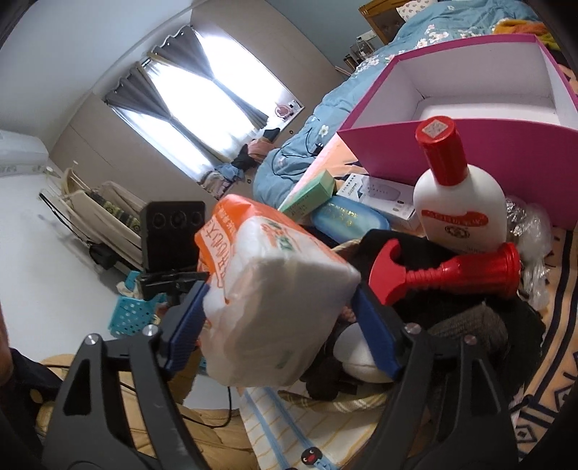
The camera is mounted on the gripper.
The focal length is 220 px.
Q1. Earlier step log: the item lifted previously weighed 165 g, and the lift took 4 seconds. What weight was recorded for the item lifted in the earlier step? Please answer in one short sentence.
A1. The recorded weight was 165 g.

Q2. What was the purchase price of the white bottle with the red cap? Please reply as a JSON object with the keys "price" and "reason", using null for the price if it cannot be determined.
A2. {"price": null, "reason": "The purchase price cannot be determined from the photo."}

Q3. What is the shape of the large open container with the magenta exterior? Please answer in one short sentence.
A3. The container is rectangular.

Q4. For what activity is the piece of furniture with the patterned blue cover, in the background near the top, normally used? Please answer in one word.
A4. Sleeping

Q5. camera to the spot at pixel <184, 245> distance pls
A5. 0.25 meters

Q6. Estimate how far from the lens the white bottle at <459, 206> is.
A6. 0.09 meters

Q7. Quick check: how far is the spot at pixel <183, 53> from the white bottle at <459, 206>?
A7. 2.87 meters

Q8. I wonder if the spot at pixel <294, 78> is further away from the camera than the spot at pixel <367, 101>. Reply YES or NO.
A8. YES

